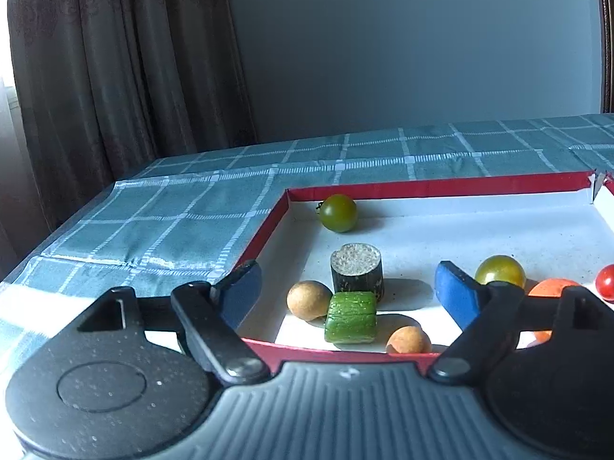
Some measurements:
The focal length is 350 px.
The dark green tomato @ <338, 213> is approximately 3.5 cm in width.
Measured from the camera, the dark green tomato @ <338, 213> is 31.1 cm away.
A string stretched from the shallow red-rimmed tray @ <434, 186> to the dark green tomato @ <338, 213> would measure 9.4 cm.
